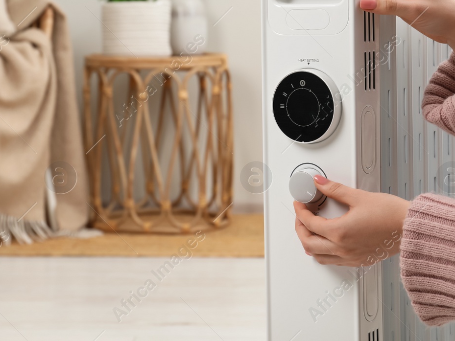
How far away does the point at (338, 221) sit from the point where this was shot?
134.5 centimetres from the camera.
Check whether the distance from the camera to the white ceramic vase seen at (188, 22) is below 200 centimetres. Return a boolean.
false
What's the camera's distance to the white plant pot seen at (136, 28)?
247.6 centimetres from the camera.
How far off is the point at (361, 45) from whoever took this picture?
It's 136.9 centimetres away.
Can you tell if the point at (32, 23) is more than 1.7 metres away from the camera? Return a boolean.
true
